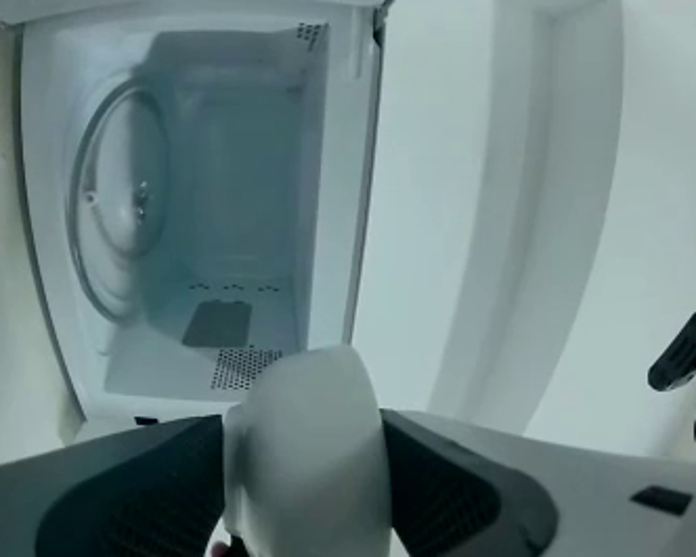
The spot at pixel [342, 156] further away than the bowl at [309, 461]? Reply YES or NO.
YES
When you look at this picture and think about how far things are from the camera, which would you say is nearer, the spot at pixel [504, 191] or the spot at pixel [351, 547]? Tell me briefly.
Should be the spot at pixel [351, 547].
Which one is closer up, the spot at pixel [355, 522] or the spot at pixel [537, 371]? Tell me briefly.
The spot at pixel [355, 522] is nearer the lens.
Tell me if the spot at pixel [156, 51] is beyond 10 centimetres from the camera. Reply YES or NO.
YES
Please tell me the depth of the spot at pixel [357, 101] as seen from the camera. Report lengths in centimetres. Tell me briefly.
17.1 centimetres from the camera.
Between the spot at pixel [156, 51] and the bowl at [309, 461], how far is it? Report lengths in centimetres. Tell me briefly.
Best guess: 33.1 centimetres.
